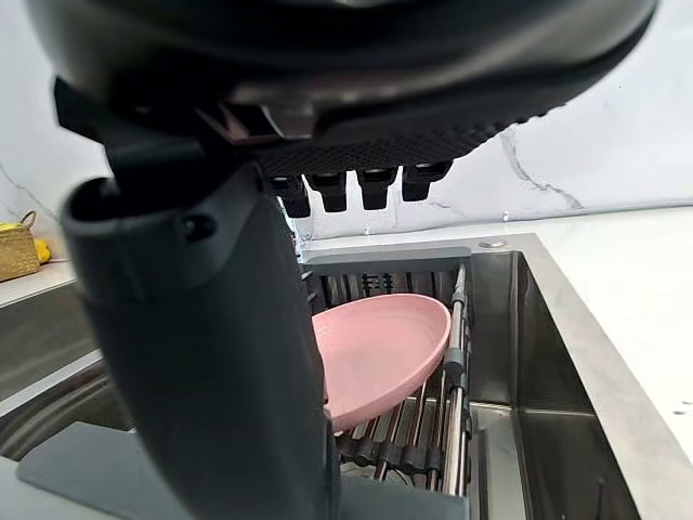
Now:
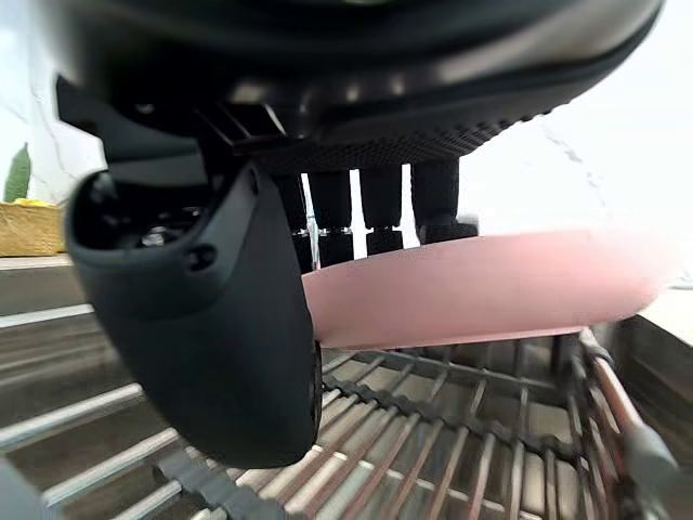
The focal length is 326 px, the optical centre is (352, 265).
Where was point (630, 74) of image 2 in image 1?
hidden
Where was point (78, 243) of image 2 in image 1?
on the gripper
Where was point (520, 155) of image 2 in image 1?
hidden
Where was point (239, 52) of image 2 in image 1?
on the gripper
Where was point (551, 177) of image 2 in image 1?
hidden
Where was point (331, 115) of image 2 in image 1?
on the gripper
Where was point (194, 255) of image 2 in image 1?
on the gripper
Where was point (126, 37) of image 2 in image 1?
on the gripper
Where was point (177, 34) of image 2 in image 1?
on the gripper
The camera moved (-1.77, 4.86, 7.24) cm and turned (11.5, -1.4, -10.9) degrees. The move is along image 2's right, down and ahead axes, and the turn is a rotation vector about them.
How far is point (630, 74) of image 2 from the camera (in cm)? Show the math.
Same point in image 1: hidden, so can't triangulate
Estimated depth ≈ 33.6 cm
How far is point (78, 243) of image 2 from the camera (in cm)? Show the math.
Same point in image 1: it moves with the camera, so can't triangulate
Estimated depth ≈ 4.3 cm
